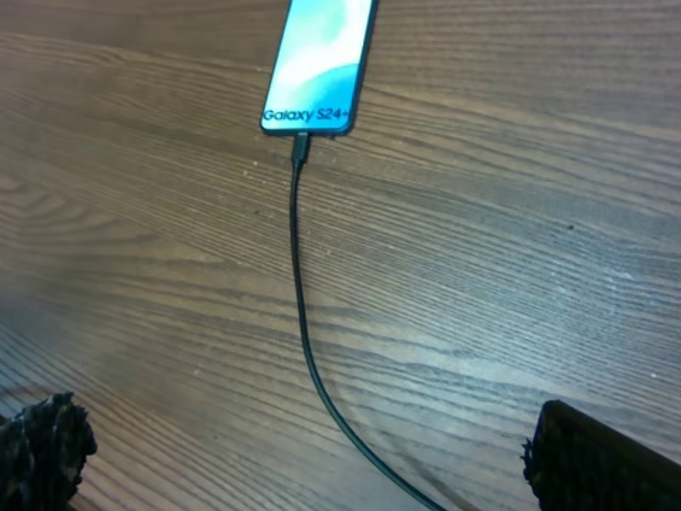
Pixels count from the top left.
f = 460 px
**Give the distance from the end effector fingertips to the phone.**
Around 32.0 cm to the phone.

